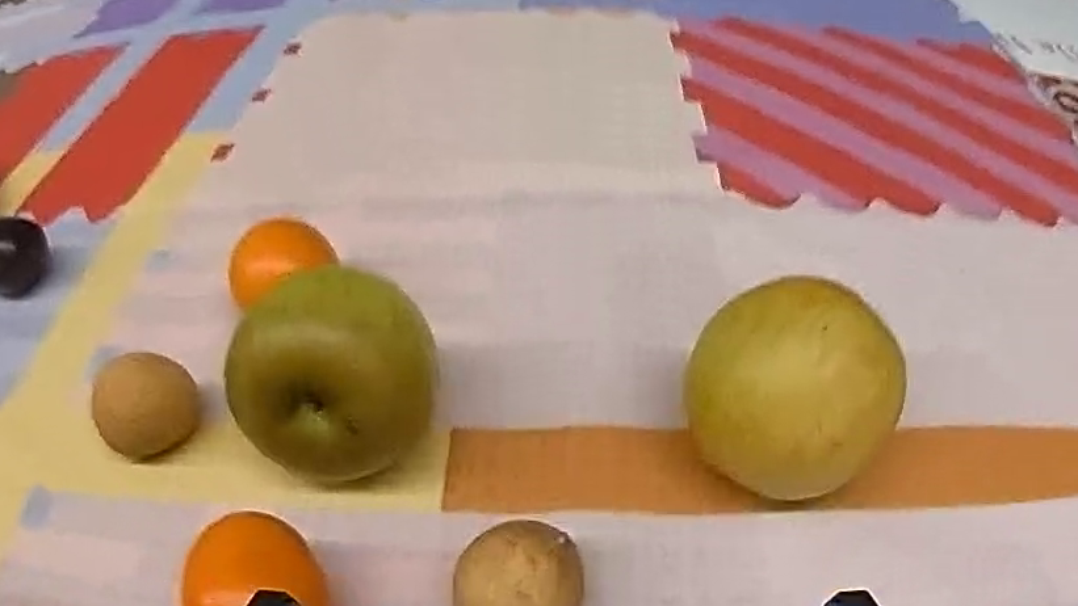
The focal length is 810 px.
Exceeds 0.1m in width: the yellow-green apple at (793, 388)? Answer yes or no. no
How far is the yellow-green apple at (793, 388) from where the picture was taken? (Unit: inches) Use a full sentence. Seen from the camera, the yellow-green apple at (793, 388) lies at a depth of 6.3in.
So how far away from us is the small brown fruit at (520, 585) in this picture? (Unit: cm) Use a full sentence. Along the camera's viewing axis, the small brown fruit at (520, 585) is 14.7cm out.
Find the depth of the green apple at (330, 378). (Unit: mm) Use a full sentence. Looking through the camera, the green apple at (330, 378) is about 163mm away.
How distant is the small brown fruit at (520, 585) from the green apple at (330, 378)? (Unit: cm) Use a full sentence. The straight-line distance between the green apple at (330, 378) and the small brown fruit at (520, 585) is 5.8cm.
